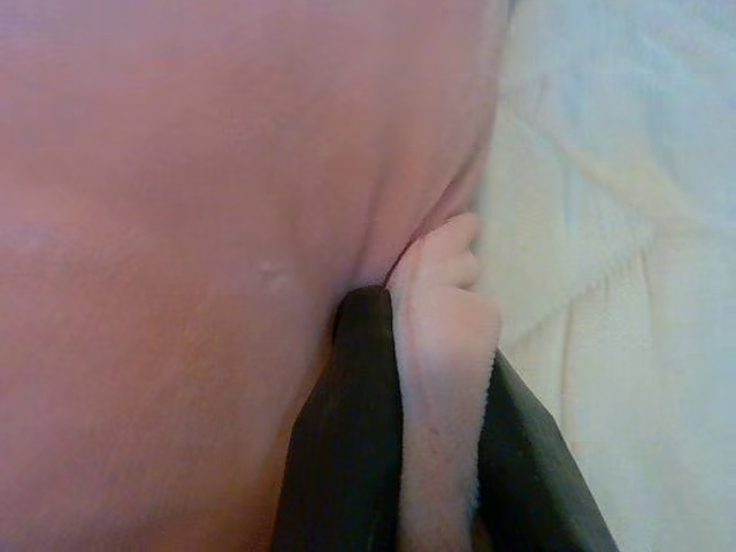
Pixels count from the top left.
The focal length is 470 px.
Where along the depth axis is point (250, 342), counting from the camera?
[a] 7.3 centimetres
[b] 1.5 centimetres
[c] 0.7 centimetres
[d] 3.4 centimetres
a

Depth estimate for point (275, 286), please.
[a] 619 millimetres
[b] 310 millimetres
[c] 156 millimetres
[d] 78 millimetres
d

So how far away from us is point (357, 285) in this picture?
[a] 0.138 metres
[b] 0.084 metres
b

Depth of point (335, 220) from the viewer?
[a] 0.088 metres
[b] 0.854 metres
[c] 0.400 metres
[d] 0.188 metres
a

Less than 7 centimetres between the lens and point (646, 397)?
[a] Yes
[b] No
b

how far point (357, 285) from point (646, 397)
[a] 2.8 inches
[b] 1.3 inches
a

